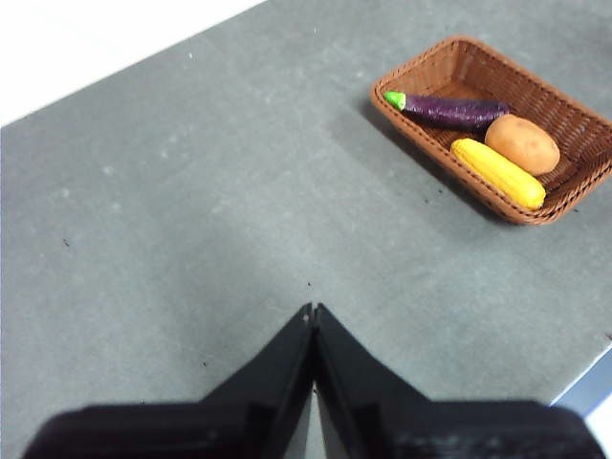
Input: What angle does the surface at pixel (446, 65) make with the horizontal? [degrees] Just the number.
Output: 74
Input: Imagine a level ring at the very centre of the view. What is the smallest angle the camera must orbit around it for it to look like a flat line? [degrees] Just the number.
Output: 59
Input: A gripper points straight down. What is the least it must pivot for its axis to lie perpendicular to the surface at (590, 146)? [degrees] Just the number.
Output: 79
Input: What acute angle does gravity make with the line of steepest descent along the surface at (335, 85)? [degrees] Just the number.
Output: 90
